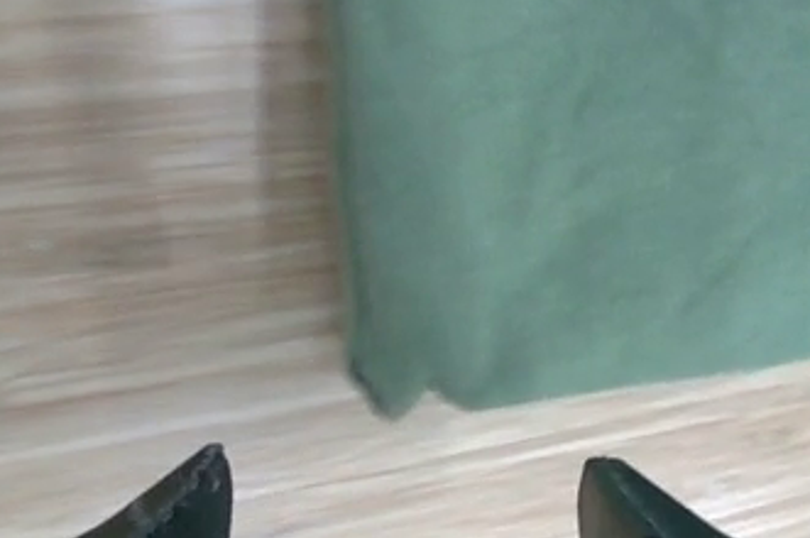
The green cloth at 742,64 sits 10.9 cm from the gripper's fingertips.
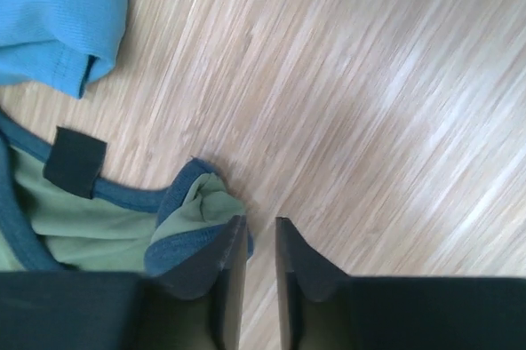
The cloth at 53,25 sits 14.6 cm from the gripper's fingertips.
